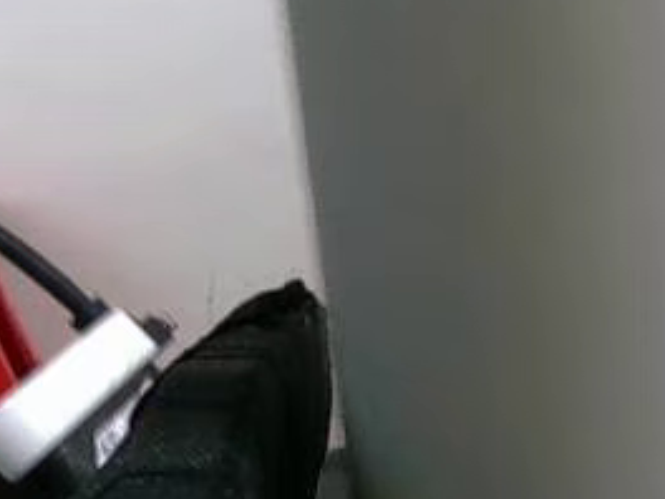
- How far is the spot at pixel (x=54, y=389) from me, looking through this camera?
- ~21.8 cm
- For the log: distance between the spot at pixel (x=520, y=298) and the spot at pixel (x=54, y=389)?
- ~16.5 cm
- Find the depth of the spot at pixel (x=462, y=434).
- ~7.7 cm
- I want to know how far the spot at pixel (x=429, y=8) is from the camera.
- ~6.3 cm
- Camera distance of the spot at pixel (x=555, y=39)?
- ~6.2 cm
- distance from camera to the spot at pixel (x=507, y=139)?
- ~6.5 cm
